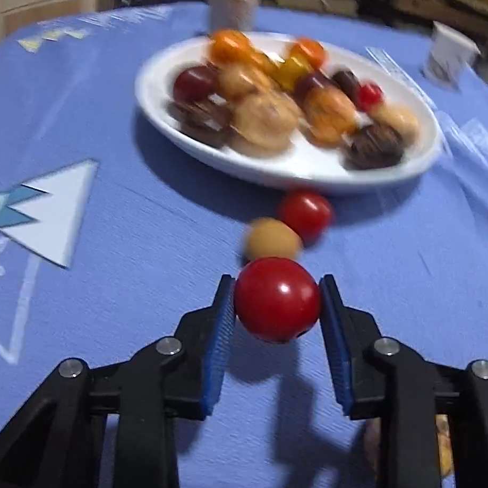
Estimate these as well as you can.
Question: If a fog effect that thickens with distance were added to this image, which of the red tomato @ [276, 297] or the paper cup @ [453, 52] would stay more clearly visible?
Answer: the red tomato

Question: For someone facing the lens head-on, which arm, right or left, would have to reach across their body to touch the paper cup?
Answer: right

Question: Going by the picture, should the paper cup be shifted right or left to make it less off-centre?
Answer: left

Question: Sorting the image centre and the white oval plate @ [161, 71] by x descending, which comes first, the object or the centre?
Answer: the centre

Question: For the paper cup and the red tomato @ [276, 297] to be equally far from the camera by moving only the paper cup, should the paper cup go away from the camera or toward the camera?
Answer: toward the camera

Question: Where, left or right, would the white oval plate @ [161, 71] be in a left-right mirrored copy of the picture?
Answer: right

